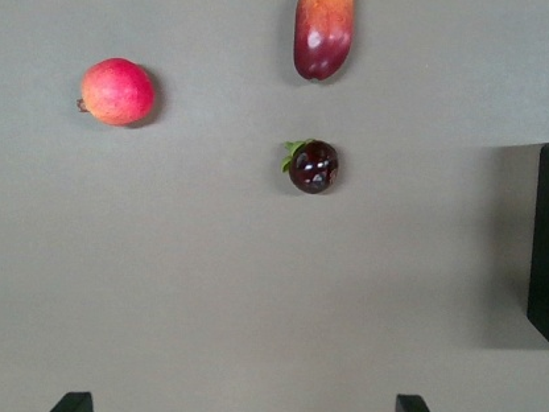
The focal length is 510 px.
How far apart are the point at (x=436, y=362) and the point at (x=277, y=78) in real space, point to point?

My estimate is 407 mm.

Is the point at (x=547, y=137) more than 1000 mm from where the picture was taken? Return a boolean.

false

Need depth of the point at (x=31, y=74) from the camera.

The point at (x=31, y=74) sits about 639 mm away.

